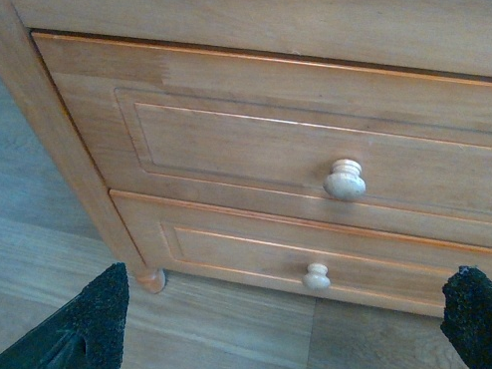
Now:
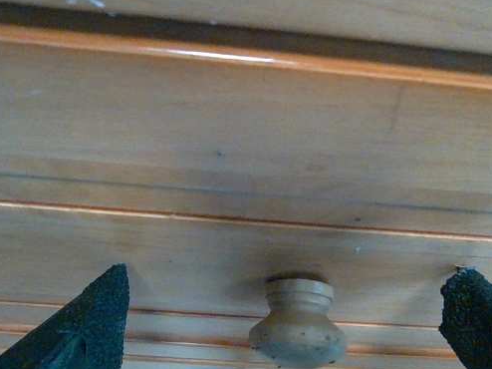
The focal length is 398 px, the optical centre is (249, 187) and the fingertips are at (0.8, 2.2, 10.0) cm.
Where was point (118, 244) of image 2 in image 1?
[272, 137]
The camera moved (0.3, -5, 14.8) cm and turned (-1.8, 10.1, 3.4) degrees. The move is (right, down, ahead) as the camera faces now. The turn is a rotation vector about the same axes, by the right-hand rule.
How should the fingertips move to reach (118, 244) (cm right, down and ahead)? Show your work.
Same point in image 1: (272, 137)
Lens distortion: small
With the camera's turn undone = (272, 137) rotated by (1.8, -10.1, -3.4) degrees = (198, 125)
Parallax in y = 125 - 244 = -119 px
Pixels from centre = 125 - 187 = -62 px
Depth = (focal length * move down - pixels from centre * move ahead) / parallax = (398 * (-5) - (-62) * 14.8) / (-119) = (-1990 - (-917.6)) / (-119) = -1072.4 / (-119) = 9.0 cm
Right of the camera = (x - centre x) * depth / focal length = (118 - 249) * 9.0 / 398 = -3.0 cm
Down from the camera = (y - centre y) * depth / focal length = (244 - 187) * 9.0 / 398 = 1.3 cm
Offset = (right, down, depth) - fingertips = (-3.0, 1.3, 9.0) - (0.8, 2.2, 10.0) = (-3.8, -0.9, -1.0) cm
Is that point where the fingertips would close? maybe
